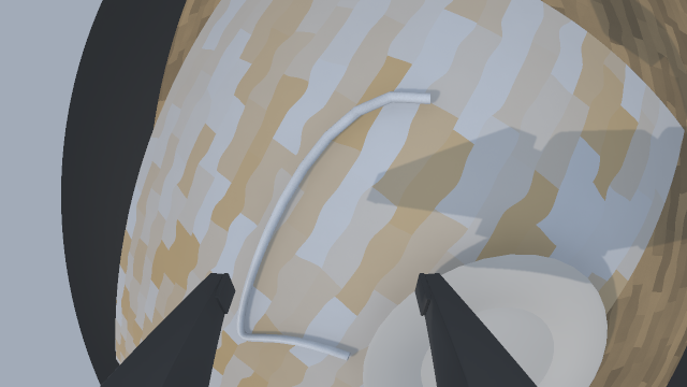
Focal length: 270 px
Quick one: depth of the point at (361, 317)? Use centimeters. Round it. Approx. 15 cm
Need depth of the plate @ (517, 312) from the camera. Use centimeters. Round it. Approx. 12 cm
If I'm looking through this camera, how far away is the point at (494, 39)? Use centimeters. Round it. Approx. 12 cm
Depth reading at the point at (495, 66)? Use centimeters. Round it. Approx. 13 cm
